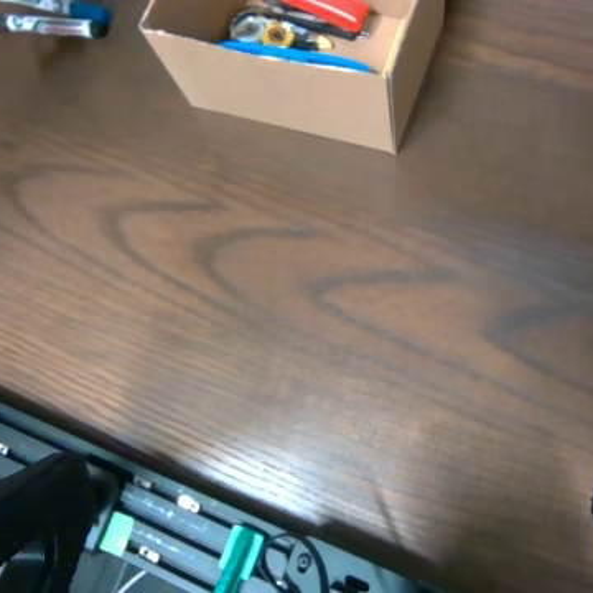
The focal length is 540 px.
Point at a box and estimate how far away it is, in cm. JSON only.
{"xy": [348, 106], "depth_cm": 38.7}
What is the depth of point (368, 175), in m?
0.432
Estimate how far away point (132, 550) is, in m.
0.360
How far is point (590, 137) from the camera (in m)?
0.414
